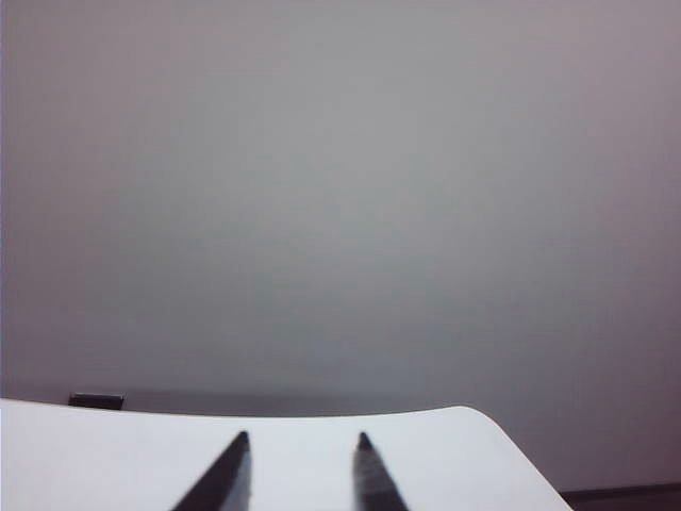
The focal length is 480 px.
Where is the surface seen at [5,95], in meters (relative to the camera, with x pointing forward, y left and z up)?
(0.602, 0.429, 0.202)

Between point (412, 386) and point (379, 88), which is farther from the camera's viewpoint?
point (412, 386)

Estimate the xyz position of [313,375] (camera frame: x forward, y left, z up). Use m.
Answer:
(0.981, 0.074, -0.241)

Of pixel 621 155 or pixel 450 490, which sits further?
pixel 621 155

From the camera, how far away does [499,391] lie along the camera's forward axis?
3.826 feet

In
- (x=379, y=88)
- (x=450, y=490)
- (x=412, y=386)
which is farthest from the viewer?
(x=412, y=386)

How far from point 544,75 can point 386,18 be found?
1.028 feet

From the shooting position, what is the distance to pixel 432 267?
3.134ft

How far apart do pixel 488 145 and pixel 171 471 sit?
0.716 metres

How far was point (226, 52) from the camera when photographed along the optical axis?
66.7cm

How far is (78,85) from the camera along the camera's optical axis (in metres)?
0.626

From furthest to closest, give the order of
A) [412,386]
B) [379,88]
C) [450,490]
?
[412,386] → [379,88] → [450,490]

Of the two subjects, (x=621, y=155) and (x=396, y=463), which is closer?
(x=396, y=463)

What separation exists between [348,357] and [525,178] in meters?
0.494

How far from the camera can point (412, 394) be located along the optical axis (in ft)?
3.619

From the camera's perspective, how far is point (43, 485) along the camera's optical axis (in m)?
0.383

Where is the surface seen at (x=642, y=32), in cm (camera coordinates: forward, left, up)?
(86.7, -52.5, 40.3)

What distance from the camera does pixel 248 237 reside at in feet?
2.604

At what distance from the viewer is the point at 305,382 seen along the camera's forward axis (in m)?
0.985

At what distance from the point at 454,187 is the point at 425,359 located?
15.57 inches

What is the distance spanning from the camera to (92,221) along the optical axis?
70.0 cm

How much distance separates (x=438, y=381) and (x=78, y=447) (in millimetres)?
823

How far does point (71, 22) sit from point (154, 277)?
1.201ft
